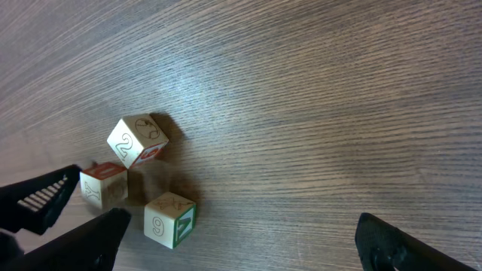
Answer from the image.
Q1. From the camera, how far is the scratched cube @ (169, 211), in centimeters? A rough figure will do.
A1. I'd estimate 19 centimeters.

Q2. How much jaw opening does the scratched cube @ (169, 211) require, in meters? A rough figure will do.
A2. Approximately 0.04 meters.

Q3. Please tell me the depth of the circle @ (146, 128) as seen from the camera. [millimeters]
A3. 194 millimeters.

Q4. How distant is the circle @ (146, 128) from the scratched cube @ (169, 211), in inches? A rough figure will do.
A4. About 3 inches apart.

